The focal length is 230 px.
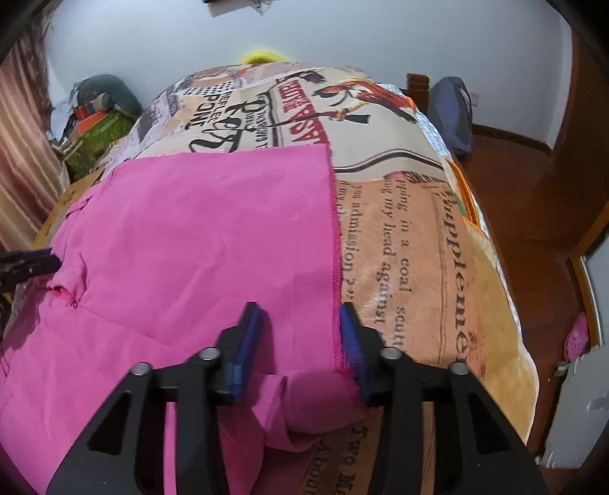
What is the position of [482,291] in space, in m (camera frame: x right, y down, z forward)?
(0.136, 0.028, 0.132)

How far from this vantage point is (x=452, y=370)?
62 millimetres

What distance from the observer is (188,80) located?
0.458 metres

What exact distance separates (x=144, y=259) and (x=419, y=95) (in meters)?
0.798

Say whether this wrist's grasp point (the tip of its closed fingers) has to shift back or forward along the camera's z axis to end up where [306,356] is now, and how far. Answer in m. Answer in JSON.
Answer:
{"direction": "back", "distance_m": 0.026}

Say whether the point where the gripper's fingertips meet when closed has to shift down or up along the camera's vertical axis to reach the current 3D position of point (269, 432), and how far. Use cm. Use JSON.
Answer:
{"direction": "down", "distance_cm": 3.3}

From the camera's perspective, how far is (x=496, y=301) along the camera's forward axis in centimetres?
13.6

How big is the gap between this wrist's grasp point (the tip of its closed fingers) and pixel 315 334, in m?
0.022

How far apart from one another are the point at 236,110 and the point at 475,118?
1554mm

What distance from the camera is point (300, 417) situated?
0.078 meters

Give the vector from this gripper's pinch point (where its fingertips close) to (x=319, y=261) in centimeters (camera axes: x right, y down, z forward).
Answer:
(1.1, -3.1, 0.2)

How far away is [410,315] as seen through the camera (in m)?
0.114

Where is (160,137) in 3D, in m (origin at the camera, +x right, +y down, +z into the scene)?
(-0.299, -0.251, 0.403)

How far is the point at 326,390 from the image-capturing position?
0.082 m

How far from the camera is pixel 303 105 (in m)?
0.270

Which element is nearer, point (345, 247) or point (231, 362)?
point (231, 362)

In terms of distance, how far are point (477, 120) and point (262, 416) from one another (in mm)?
1790

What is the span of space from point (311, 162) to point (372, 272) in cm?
11.1

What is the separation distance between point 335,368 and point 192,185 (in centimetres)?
17.1

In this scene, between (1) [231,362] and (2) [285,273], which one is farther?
(2) [285,273]

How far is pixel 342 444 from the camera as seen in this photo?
0.082 metres

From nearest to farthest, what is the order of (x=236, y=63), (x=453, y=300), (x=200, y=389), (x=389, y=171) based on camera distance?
1. (x=200, y=389)
2. (x=453, y=300)
3. (x=389, y=171)
4. (x=236, y=63)

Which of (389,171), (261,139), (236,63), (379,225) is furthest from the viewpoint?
(236,63)

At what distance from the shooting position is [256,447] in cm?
7.0

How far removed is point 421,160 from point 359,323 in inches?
6.38

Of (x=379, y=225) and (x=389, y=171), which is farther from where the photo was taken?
(x=389, y=171)

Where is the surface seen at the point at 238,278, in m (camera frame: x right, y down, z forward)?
(-0.033, 0.015, 0.130)
